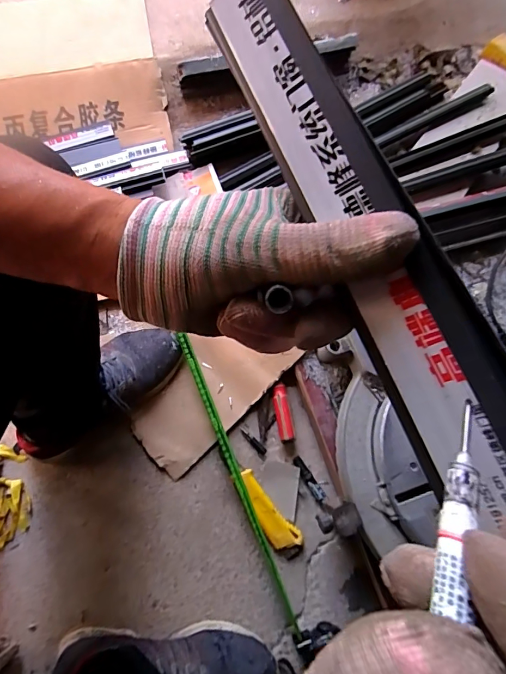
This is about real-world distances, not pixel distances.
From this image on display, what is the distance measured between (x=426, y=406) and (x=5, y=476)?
0.683 meters

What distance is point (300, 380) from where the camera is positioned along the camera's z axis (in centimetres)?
69.4

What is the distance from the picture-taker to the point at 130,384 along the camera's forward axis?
25.05 inches

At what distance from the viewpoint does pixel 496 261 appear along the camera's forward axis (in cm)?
78.8

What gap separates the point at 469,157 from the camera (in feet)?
2.624

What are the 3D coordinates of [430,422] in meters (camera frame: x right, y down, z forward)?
(0.069, 0.031, 0.184)

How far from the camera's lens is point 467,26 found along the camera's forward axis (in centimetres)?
86.4

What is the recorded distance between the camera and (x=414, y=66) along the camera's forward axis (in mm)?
846

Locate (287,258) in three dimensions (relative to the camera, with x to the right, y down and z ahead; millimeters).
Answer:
(14, -36, 174)

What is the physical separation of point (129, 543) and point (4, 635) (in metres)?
0.196

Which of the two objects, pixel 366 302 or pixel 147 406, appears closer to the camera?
pixel 366 302

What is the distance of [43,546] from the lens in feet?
2.152

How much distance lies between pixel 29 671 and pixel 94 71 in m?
0.992

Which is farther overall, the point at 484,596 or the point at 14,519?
the point at 14,519

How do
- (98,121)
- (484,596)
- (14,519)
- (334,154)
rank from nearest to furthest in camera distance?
(484,596) → (334,154) → (14,519) → (98,121)

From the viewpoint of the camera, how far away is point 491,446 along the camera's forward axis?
6.99 inches

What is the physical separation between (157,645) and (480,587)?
0.613 m

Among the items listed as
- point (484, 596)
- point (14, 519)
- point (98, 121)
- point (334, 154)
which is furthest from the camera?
point (98, 121)

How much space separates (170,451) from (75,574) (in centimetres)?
21.3

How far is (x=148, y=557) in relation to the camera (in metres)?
0.668

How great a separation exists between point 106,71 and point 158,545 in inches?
34.16

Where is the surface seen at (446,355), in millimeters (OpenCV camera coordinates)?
(76, 4, 178)

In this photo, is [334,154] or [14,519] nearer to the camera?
[334,154]
